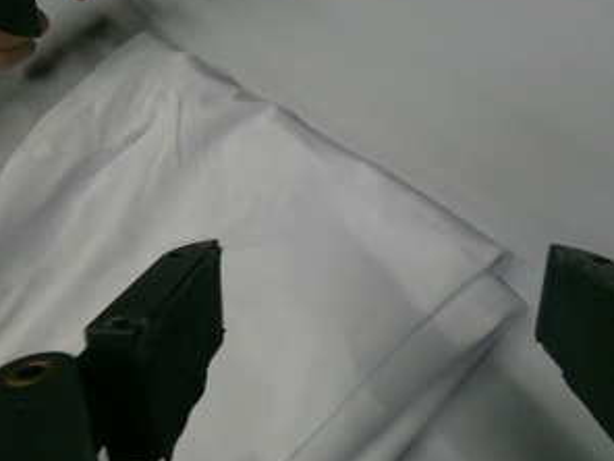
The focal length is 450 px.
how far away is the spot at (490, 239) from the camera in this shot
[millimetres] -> approx. 141 mm
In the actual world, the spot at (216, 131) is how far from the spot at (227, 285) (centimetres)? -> approx. 7 cm
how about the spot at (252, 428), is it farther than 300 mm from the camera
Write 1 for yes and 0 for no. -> 0
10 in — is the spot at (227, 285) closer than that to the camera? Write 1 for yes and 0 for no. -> 1
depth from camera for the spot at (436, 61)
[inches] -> approx. 7 in
